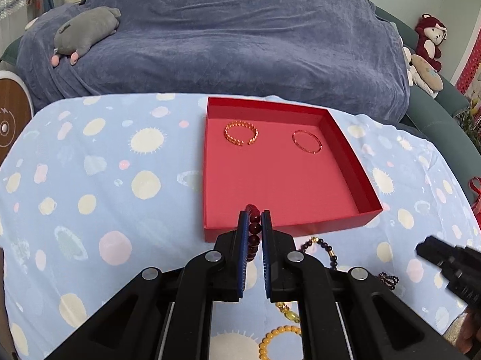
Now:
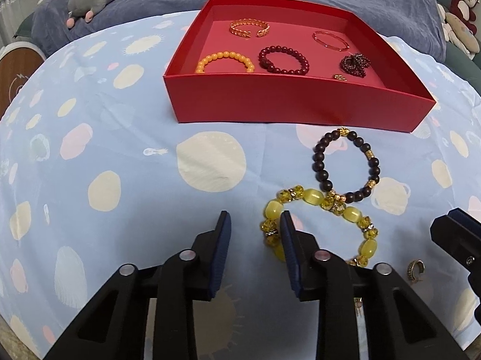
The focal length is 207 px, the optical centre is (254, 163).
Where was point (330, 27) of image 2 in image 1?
[307, 122]
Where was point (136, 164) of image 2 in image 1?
hidden
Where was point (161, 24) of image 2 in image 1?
[158, 111]
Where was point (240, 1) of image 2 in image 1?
[233, 103]
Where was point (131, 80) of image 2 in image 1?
[150, 191]
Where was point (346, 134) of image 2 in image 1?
[316, 241]
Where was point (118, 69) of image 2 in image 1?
[131, 172]
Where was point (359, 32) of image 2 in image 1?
[332, 131]
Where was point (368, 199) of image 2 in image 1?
hidden
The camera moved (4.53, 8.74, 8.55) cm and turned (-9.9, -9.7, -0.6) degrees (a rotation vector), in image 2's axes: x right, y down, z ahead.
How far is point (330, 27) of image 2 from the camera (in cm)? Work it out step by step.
Match in image 1: (307, 122)
Lens distortion: too large to triangulate
Estimated depth ≈ 28.8 cm
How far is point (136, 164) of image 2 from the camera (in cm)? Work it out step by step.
Match in image 1: hidden, so can't triangulate
Estimated depth ≈ 14.1 cm
